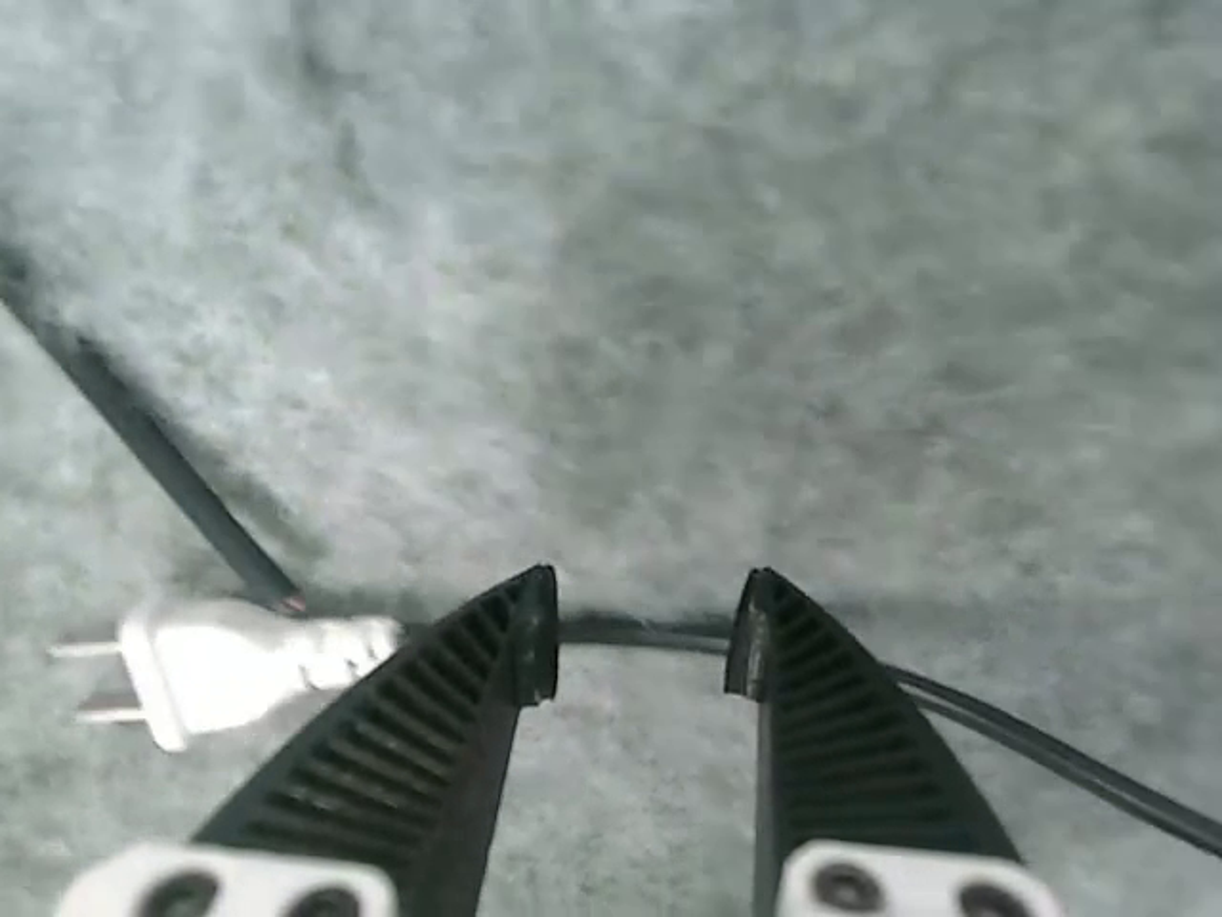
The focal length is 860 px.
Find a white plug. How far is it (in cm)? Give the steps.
Location: (210, 667)
Endpoints: (210, 601), (256, 718)
Apparent size = sqrt((256 - 210)^2 + (718 - 601)^2) = 126 px
True size: about 2.2 cm
Depth = focal length * true size / apparent size = 860 * 2.2 / 126 = 15.0 cm
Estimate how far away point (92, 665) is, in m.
0.151
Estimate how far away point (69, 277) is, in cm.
12.3
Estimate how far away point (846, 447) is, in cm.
12.7
